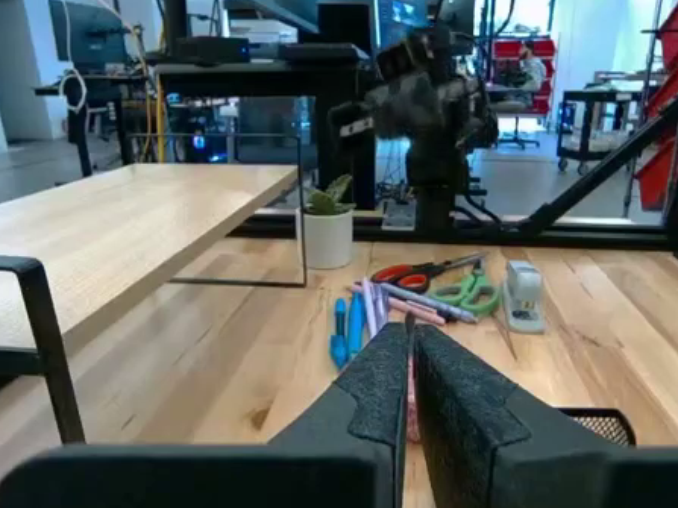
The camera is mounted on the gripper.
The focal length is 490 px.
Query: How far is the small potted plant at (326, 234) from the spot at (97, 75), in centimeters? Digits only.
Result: 360.8
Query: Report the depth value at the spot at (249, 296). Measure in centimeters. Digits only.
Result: 58.5
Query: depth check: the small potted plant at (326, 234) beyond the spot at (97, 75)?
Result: no
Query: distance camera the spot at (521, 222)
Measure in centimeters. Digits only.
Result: 74.7
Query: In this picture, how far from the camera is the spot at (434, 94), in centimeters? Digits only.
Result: 55.7
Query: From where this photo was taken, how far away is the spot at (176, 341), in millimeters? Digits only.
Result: 487
